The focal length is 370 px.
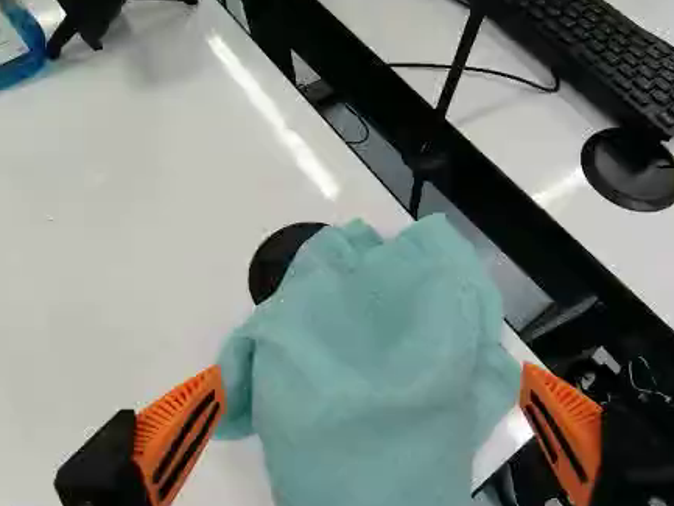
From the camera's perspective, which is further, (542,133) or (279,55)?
(279,55)

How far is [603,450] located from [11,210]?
1.363 feet

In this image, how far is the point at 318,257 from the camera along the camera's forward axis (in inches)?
9.80

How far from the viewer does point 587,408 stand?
0.13 meters

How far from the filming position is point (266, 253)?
11.57 inches

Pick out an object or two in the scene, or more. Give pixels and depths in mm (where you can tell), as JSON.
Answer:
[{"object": "towel", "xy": [374, 418], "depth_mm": 161}, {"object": "table", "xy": [282, 259]}]

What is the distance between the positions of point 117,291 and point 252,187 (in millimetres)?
128

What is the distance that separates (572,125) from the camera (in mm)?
337

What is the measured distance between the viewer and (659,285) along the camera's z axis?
0.26m

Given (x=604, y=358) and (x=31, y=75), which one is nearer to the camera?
(x=31, y=75)

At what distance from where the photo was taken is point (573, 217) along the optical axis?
293 millimetres

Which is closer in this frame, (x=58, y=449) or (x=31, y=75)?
(x=58, y=449)

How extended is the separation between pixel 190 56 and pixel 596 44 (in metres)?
0.39

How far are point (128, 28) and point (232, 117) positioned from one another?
0.551 ft

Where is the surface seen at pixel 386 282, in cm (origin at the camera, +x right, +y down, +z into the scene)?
(3.1, 1.9, 22.6)

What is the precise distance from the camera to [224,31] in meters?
0.41

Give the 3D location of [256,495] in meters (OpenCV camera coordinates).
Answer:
(-0.049, 0.147, 0.216)

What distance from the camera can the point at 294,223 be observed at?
0.31m
